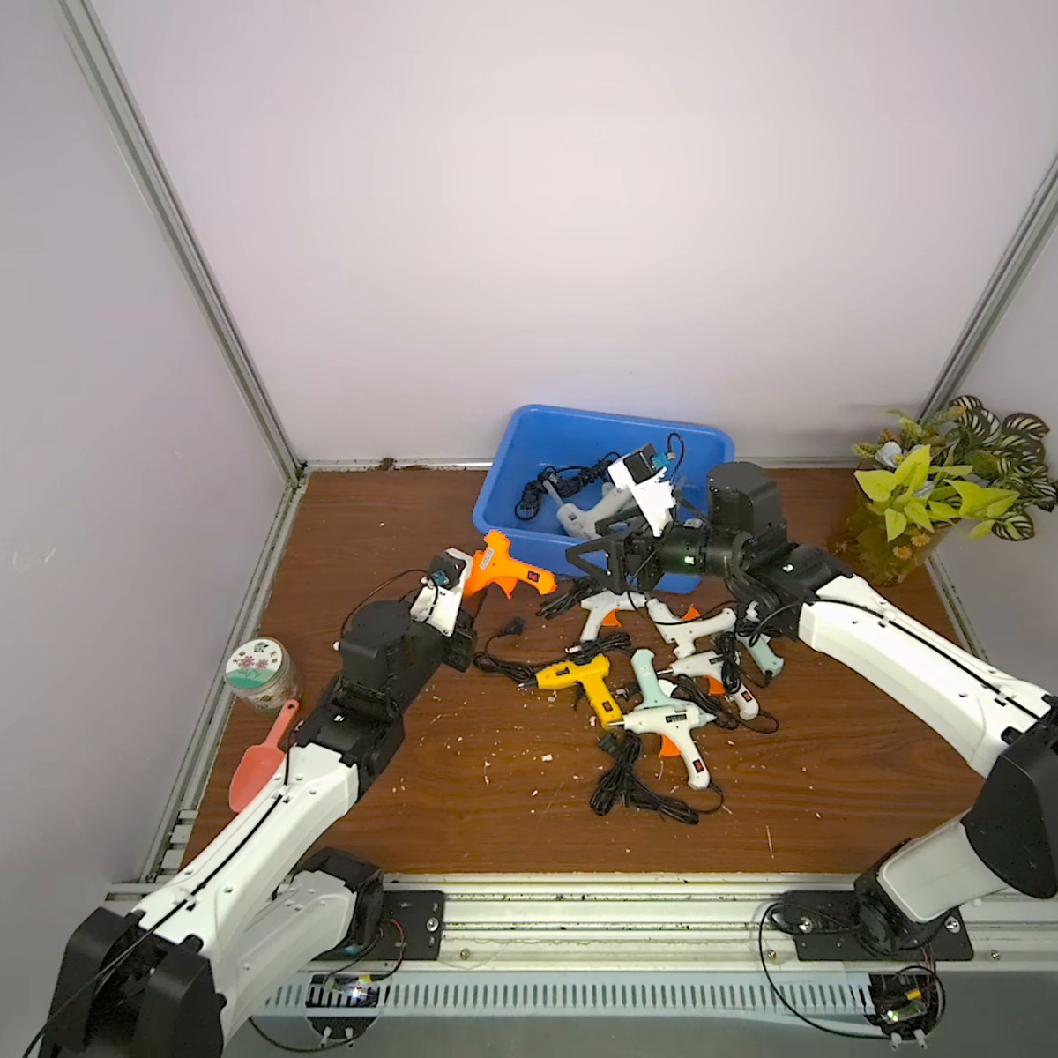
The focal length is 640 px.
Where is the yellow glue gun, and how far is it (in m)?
(592, 672), 0.942 m
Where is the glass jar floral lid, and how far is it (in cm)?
(260, 670), 88.1 cm
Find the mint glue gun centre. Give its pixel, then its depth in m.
(652, 694), 0.913 m
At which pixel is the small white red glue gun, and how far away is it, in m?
(709, 666), 0.941 m
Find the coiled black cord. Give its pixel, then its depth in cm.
(623, 746), 87.0 cm
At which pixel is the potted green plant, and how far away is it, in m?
(932, 478), 0.955 m
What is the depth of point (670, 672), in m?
0.95
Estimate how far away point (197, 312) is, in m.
0.98
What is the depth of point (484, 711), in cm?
93.4
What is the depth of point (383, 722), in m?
0.64
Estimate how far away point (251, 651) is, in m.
0.90
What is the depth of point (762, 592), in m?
0.59
